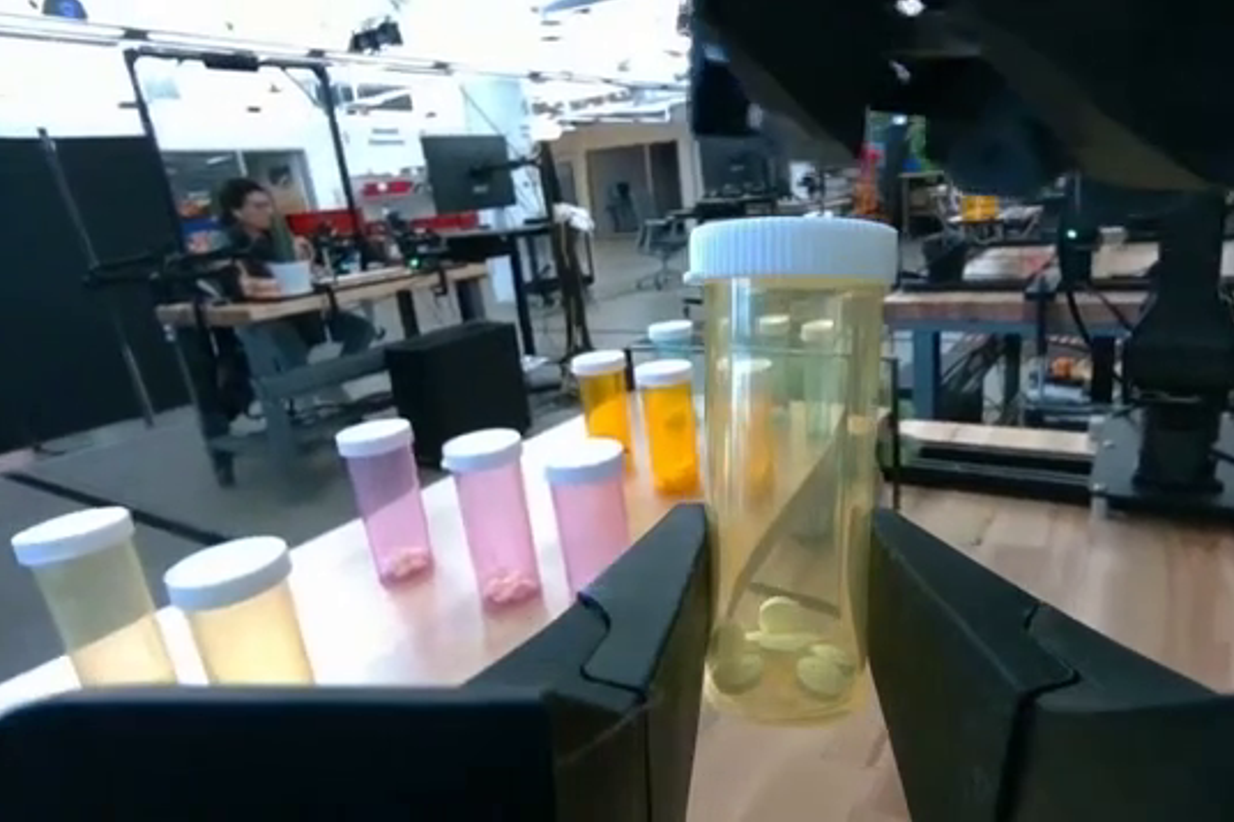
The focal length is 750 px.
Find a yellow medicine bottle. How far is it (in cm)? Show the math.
Location: (790, 431)
Edges: (767, 716), (793, 218)
Span in the image = sqrt((793 - 767)^2 + (716 - 218)^2) = 499 px
Real span ≈ 6.3 cm
Distance from the camera = focal length * real span / span in the image = 750 * 6.3 / 499 = 9.5 cm
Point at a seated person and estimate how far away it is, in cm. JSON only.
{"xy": [259, 224], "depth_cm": 331.4}
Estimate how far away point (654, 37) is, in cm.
524.3
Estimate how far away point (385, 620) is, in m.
0.268
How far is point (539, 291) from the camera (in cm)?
481.4
